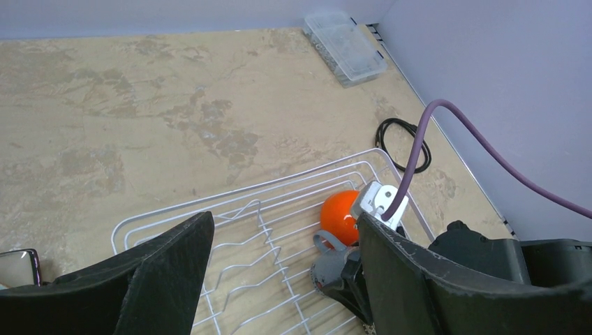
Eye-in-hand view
Is the gripper to the left or right of the orange bowl at <338, 222> in the image? Left
Name the horizontal direction in the image that the dish rack at <260, 298> should be moved to align with the gripper. Right
What vertical direction in the picture is the orange bowl at <338, 222> from the dish rack at <260, 298>, up or down? Up
